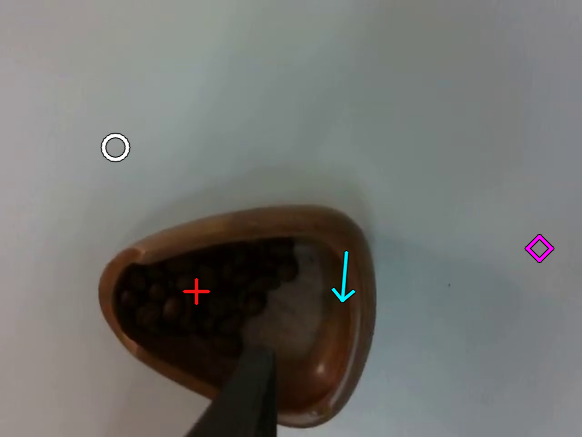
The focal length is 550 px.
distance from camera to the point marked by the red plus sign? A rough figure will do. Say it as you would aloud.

Nineteen centimetres

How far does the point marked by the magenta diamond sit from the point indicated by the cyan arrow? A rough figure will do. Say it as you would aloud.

Seven centimetres

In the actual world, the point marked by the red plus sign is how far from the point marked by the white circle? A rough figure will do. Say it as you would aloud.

Six centimetres

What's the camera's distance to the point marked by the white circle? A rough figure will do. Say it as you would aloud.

Twenty centimetres

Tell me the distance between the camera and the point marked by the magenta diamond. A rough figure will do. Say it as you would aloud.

Nineteen centimetres

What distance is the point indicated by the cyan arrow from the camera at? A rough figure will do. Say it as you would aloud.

Nineteen centimetres

